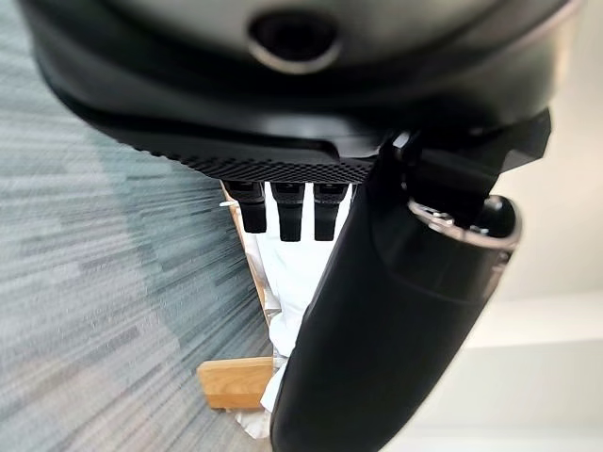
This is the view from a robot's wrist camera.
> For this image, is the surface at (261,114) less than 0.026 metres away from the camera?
Nope
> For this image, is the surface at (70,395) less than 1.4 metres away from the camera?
Yep
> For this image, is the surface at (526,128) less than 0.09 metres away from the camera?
Yep
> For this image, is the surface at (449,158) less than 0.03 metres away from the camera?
Nope
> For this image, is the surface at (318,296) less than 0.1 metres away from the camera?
Yep
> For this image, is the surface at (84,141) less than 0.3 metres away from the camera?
Nope
